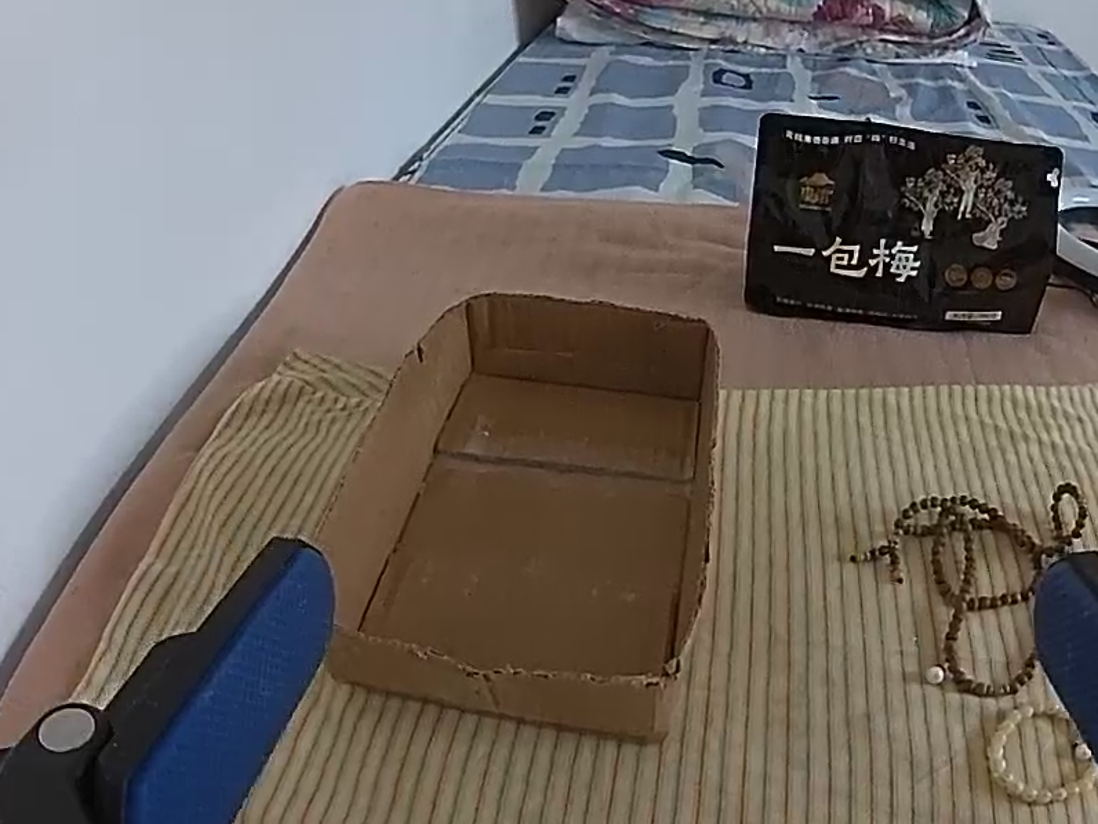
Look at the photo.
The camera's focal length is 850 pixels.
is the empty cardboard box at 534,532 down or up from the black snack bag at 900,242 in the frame down
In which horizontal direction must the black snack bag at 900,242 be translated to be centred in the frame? left
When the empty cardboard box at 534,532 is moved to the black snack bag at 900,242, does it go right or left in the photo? right
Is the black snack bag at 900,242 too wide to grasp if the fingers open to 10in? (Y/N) N
